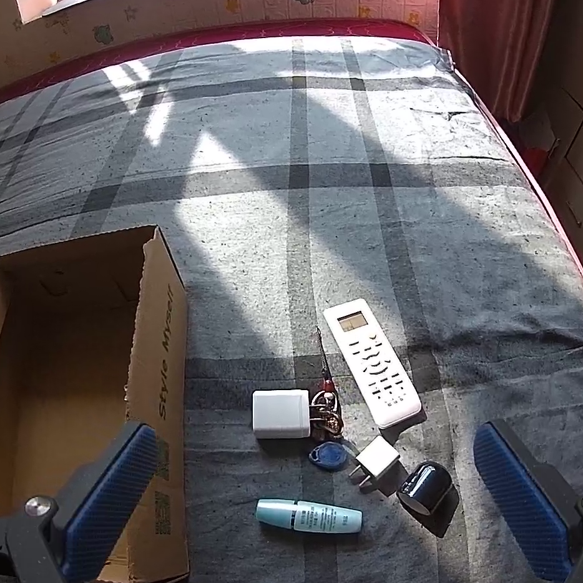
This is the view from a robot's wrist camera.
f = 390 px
### To look directly at the remote, should a person sharing the camera's viewpoint turn right or left?
right

### For the remote to be kept by the crop, which half of the frame should be trimmed off, right or left?
left

